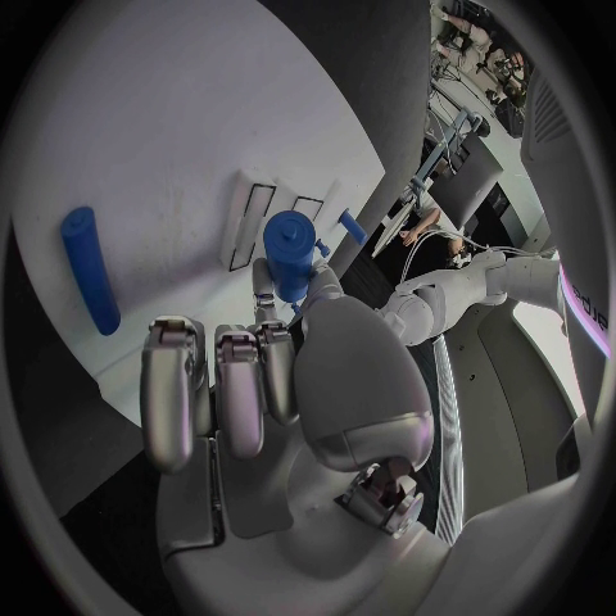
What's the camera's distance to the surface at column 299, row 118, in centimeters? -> I'd estimate 8.3 cm.
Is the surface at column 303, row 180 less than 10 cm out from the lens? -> No.
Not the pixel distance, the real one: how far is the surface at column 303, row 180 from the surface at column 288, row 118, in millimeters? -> Looks like 51 mm.
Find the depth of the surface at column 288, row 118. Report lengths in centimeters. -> Approximately 7.8 cm.
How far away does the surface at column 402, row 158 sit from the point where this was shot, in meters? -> The depth is 0.282 m.
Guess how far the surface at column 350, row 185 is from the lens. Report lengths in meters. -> Somewhere near 0.194 m.
